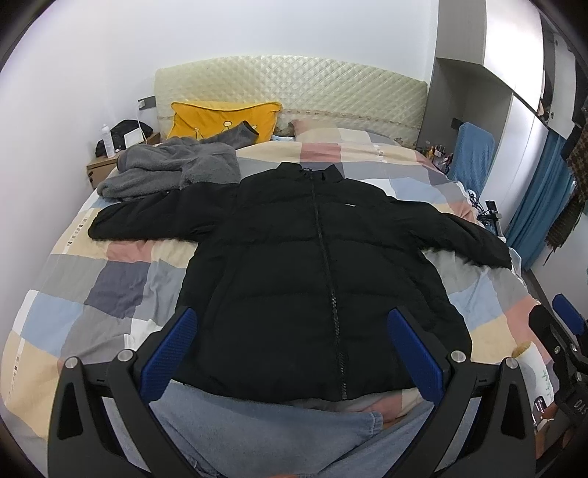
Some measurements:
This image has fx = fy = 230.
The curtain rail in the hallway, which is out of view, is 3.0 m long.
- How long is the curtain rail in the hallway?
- 3.0 m
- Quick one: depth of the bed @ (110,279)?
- 425 mm
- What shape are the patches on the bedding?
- Rectangular
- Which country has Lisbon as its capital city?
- Lisbon is the capital of Portugal.
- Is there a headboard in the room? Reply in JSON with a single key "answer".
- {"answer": "yes"}
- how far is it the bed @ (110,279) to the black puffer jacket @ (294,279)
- 458 mm
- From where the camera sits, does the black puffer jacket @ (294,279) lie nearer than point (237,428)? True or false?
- false
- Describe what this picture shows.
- A black puffer jacket is spread out on a bed with patchwork bedding, with a grey garment and a yellow pillow behind it and gripper fingers in the foreground.
